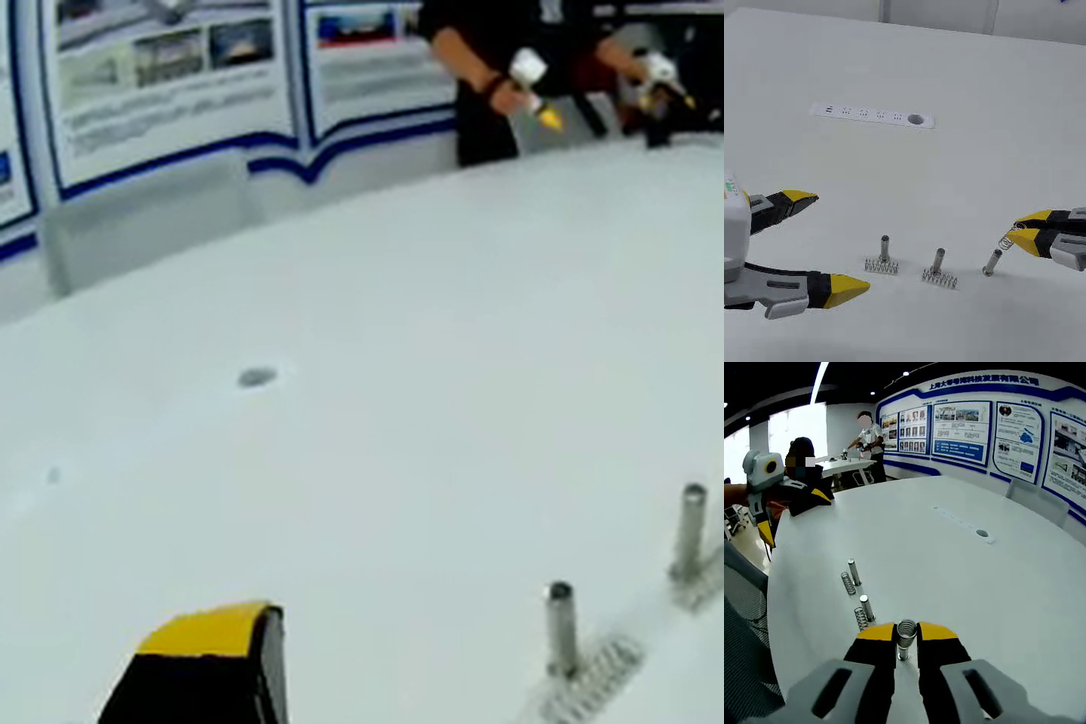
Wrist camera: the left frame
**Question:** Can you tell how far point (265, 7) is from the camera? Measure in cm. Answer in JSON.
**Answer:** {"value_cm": 197}

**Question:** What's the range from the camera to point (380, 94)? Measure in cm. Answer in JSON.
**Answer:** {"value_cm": 235}

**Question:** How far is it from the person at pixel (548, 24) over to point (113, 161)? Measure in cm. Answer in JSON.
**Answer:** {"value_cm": 151}

